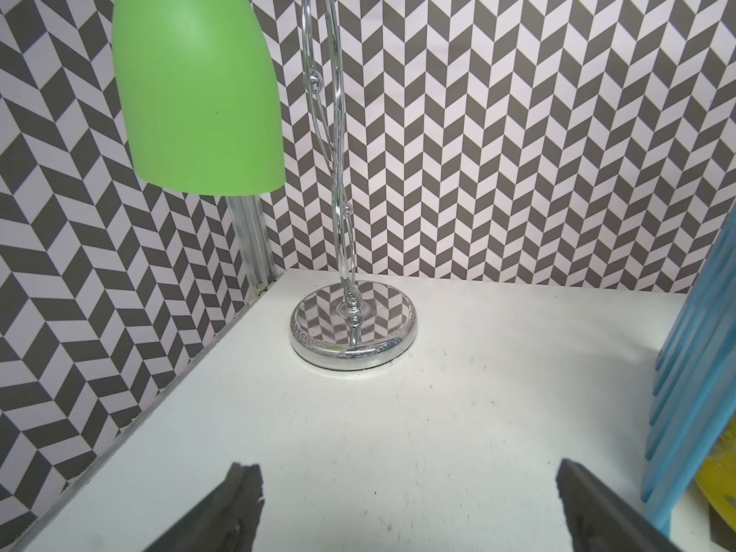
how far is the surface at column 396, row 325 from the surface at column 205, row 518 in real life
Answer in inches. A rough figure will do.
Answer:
11 in
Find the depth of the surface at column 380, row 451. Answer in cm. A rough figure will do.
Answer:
24 cm
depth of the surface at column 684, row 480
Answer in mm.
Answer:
145 mm
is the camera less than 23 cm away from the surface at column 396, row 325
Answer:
no
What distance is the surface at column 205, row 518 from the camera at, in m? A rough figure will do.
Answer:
0.07 m
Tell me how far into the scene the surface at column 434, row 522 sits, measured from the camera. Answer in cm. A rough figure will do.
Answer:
19 cm
